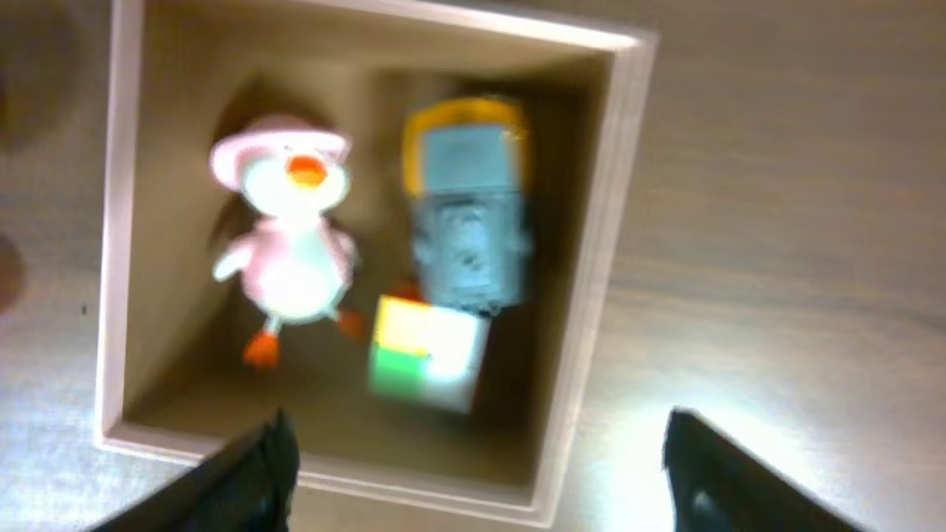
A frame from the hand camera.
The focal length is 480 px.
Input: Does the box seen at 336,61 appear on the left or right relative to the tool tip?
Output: Left.
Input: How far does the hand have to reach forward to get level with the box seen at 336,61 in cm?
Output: 21.9 centimeters.
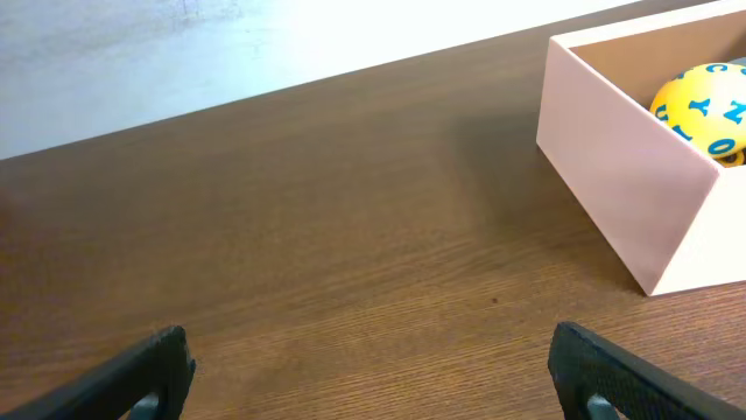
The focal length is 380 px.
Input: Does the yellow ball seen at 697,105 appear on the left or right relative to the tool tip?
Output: Right.
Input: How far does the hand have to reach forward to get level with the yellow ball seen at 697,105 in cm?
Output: 18.5 centimeters.
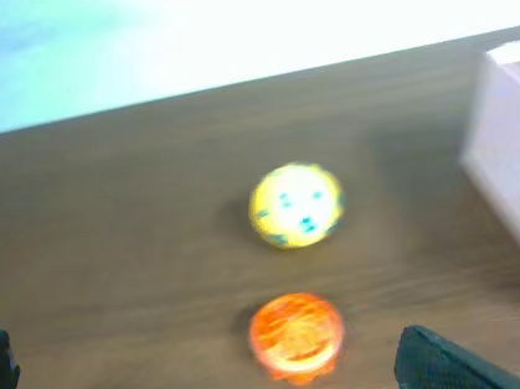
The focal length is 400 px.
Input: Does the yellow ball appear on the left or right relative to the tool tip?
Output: Right.
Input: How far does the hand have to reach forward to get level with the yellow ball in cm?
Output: 19.1 centimeters.
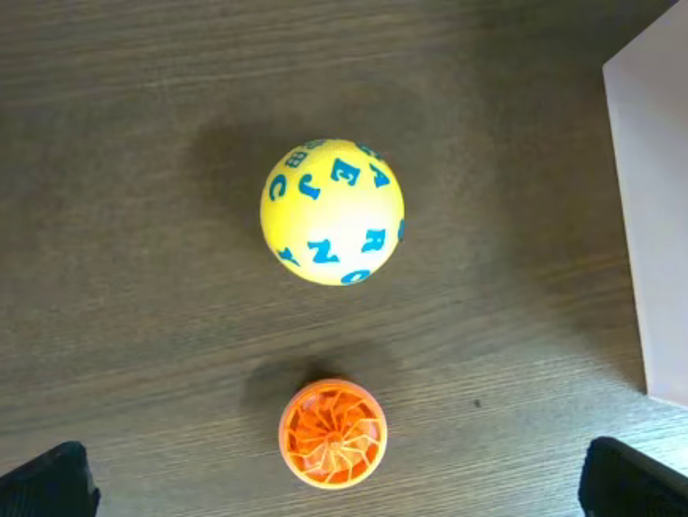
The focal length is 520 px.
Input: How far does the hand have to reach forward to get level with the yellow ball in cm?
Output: 13.3 centimeters.
